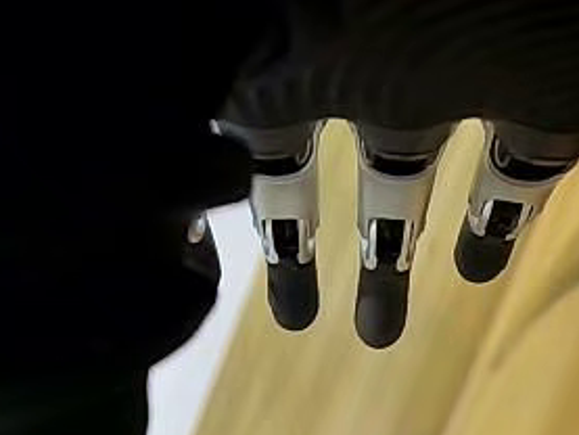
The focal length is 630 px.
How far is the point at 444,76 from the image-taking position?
72 mm

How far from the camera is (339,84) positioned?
0.241ft

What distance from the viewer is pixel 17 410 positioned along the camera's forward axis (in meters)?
0.050

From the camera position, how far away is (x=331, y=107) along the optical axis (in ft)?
0.263

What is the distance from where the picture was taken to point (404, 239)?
0.130 meters

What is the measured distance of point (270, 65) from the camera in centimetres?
6.4
